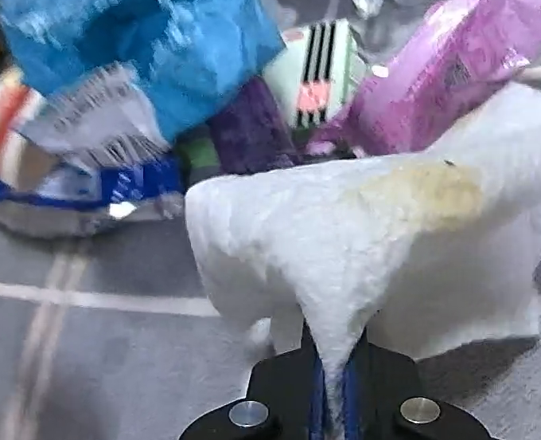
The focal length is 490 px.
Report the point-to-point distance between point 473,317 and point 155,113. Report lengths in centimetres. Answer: 12.0 centimeters
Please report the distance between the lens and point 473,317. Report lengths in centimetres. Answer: 13.1 centimeters
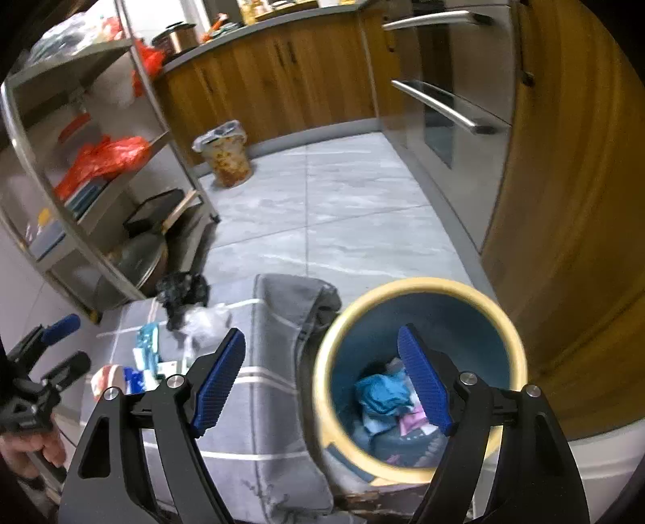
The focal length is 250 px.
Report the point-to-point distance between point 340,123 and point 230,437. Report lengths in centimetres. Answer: 145.1 centimeters
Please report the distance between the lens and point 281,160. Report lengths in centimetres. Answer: 127.5 centimeters
